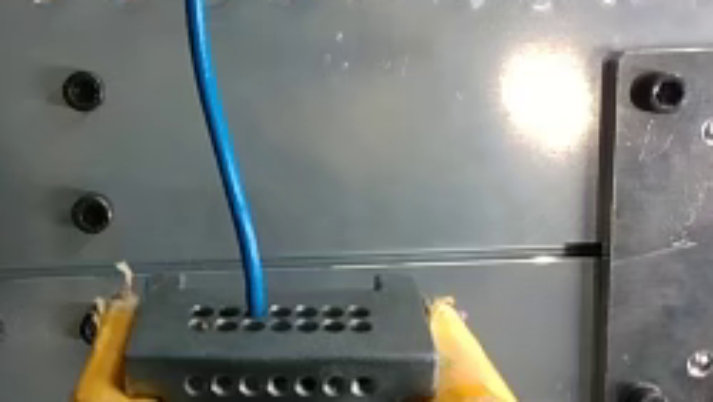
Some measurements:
Which of point column 631, row 394 and the connector at pixel column 280, row 343 is at the greater distance from the camera?
Point column 631, row 394.

Tell me whether point column 637, row 380 is closer to the camera than point column 232, row 312. (Y/N)
N.

Which object lies further away from the lens, point column 129, row 372 or point column 115, row 260?
Point column 115, row 260.

How far is point column 218, row 7 from me, looking through this camera?
20.7 centimeters.

How far apart are the connector at pixel column 280, row 343 and point column 637, row 380 in real space, point to point?
14.8 centimeters.

What's the z-distance of point column 660, row 18 from the camera?
22.1 centimeters.

